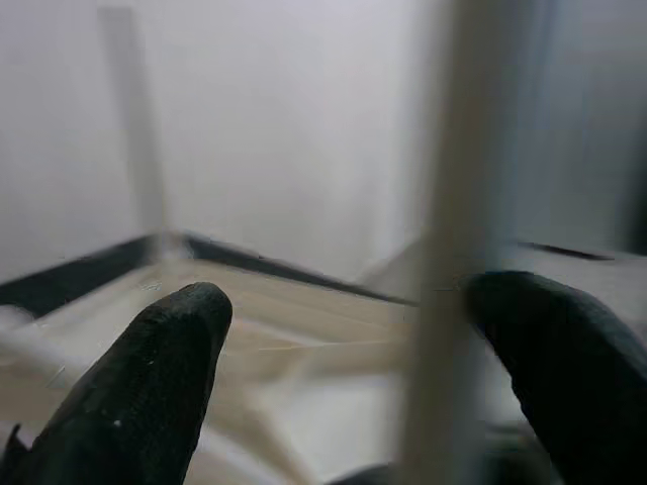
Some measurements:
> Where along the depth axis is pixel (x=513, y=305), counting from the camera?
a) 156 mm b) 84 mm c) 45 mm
b
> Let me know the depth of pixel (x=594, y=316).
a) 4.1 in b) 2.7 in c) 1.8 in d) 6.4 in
b
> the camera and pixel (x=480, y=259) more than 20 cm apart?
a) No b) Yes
a
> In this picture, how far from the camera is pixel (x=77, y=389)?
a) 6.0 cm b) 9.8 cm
a
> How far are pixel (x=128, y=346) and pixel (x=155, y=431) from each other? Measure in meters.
0.014 m
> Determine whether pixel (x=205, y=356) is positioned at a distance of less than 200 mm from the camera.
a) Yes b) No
a
